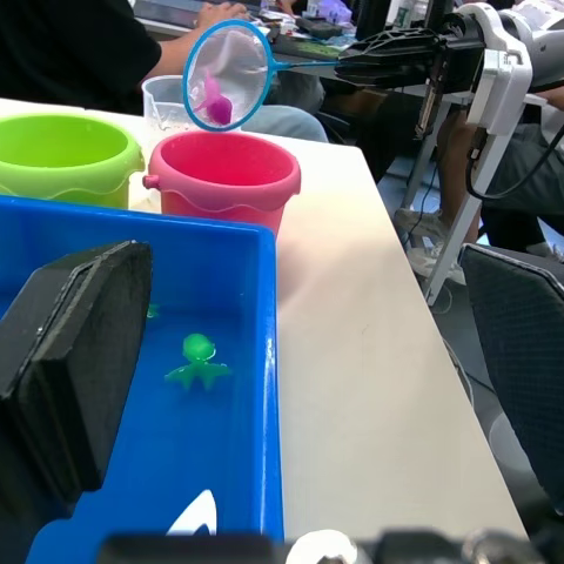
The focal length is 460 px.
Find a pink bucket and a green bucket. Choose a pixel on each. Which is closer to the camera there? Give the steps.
Pink bucket: pixel (213, 188), depth ≈ 31.8 cm
Green bucket: pixel (14, 149), depth ≈ 36.0 cm
Depths: 31.8 < 36.0
Answer: pink bucket
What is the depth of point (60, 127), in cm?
37.9
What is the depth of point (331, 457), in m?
0.265
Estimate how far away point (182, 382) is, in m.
0.271
